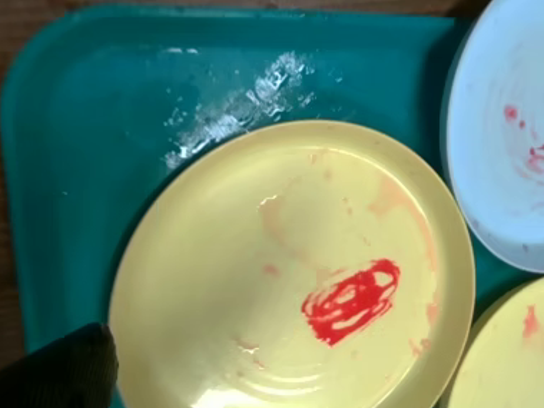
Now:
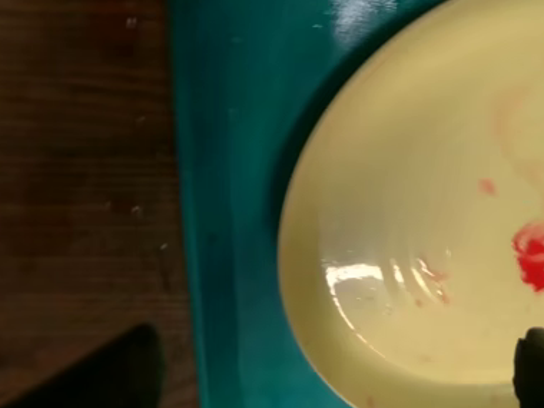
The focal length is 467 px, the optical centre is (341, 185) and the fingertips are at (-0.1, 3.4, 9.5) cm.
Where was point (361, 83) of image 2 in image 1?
[161, 212]
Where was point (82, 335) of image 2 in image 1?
out of view
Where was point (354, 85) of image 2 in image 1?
[154, 209]
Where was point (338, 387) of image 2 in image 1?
out of view
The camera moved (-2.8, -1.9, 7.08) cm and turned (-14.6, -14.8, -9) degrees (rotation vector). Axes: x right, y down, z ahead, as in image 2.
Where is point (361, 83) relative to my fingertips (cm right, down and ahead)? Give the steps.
In image 1: (161, 212)
Lens distortion: small
Without the rotation = (161, 212) rotated by (14.6, 14.8, 9) degrees = (294, 75)
Disparity in x = 294 - 361 = -67 px
Pixels from centre = 294 - 341 = -47 px
Depth = (focal length * move right - pixels from centre * move ahead) / disparity = (467 * (-2.8) - (-47) * 7.08) / (-67) = (-1307.6 - (-332.76)) / (-67) = -974.84 / (-67) = 14.5 cm
Right of the camera = (x - centre x) * depth / focal length = (361 - 341) * 14.5 / 467 = 0.6 cm
Down from the camera = (y - centre y) * depth / focal length = (83 - 185) * 14.5 / 467 = -3.2 cm
From the fingertips = (right, down, depth) - fingertips = (0.6, -3.2, 14.5) - (-0.1, 3.4, 9.5) = (0.7, -6.6, 5.0) cm
If I closed now, would that point be between the fingertips? no
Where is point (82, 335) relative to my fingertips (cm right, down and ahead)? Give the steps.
In image 1: out of view, so can't triangulate
Depth ~ 18.3 cm
Right of the camera ~ -10.3 cm
Down from the camera ~ 6.0 cm
From the fingertips = (right, down, depth) - fingertips = (-10.3, 6.0, 18.3) - (-0.1, 3.4, 9.5) = (-10.2, 2.6, 8.8) cm
If I closed now, would that point be between the fingertips? no
